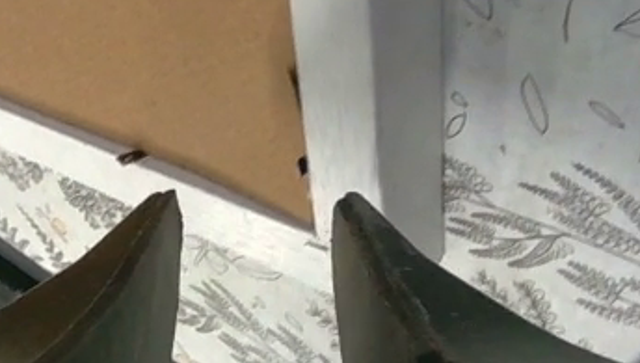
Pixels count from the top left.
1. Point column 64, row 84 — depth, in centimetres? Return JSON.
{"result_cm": 23.1}
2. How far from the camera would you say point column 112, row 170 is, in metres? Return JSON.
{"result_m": 0.230}
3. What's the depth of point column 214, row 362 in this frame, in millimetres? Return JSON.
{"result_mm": 302}
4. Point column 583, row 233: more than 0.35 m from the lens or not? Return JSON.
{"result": false}
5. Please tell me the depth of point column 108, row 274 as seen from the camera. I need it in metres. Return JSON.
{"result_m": 0.100}
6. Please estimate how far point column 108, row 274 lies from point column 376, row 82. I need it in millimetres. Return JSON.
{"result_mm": 73}
